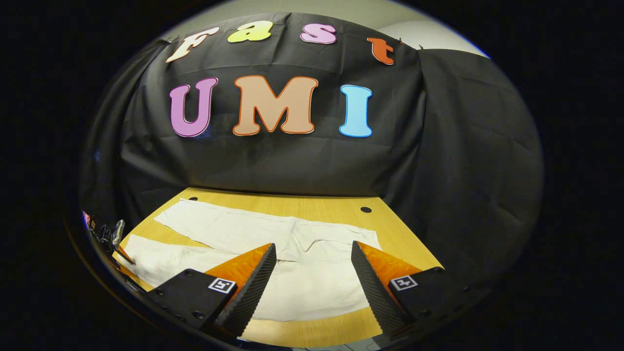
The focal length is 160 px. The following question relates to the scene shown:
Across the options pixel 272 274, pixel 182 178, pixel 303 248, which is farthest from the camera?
pixel 182 178

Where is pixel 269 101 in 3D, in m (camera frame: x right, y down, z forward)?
(-0.164, -0.335, 0.509)

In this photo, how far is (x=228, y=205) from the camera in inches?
22.65

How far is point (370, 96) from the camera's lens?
1.881 ft

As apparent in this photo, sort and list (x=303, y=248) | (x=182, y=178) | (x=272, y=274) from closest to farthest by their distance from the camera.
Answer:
1. (x=272, y=274)
2. (x=303, y=248)
3. (x=182, y=178)

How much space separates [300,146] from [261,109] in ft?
0.758

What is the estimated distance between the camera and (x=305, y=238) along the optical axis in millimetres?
450

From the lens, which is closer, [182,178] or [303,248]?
[303,248]

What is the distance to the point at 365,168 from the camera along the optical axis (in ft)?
2.321

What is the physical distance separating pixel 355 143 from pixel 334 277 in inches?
22.78

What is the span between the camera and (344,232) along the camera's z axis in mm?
485

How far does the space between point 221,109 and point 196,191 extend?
467 millimetres

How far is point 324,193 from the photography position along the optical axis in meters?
0.733

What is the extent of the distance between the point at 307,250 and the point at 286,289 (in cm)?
15.4

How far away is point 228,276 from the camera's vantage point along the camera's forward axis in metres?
0.076

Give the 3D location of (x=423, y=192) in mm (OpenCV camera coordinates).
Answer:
(620, 82, 709)

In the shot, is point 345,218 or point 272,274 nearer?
point 272,274

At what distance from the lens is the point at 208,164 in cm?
57.2

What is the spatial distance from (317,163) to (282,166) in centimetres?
14.4

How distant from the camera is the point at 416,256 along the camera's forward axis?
1.194 feet

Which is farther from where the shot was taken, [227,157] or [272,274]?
[227,157]

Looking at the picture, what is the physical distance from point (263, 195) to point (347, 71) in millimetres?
761

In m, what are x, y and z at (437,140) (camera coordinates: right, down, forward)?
(0.662, -0.235, 0.612)
